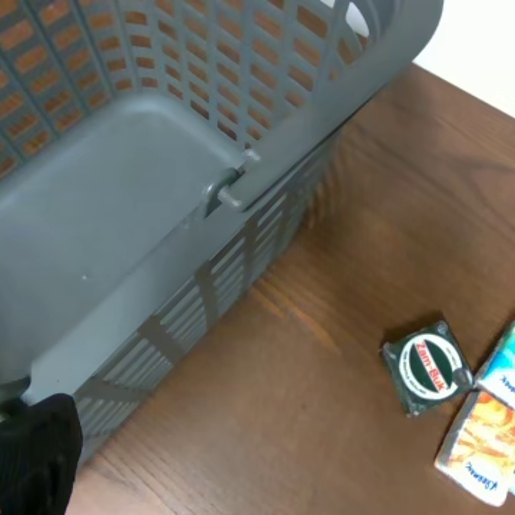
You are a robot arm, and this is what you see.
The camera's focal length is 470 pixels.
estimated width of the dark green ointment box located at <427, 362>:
0.066 meters
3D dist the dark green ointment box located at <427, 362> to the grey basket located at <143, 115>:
0.362 meters
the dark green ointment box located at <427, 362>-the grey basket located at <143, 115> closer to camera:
the dark green ointment box
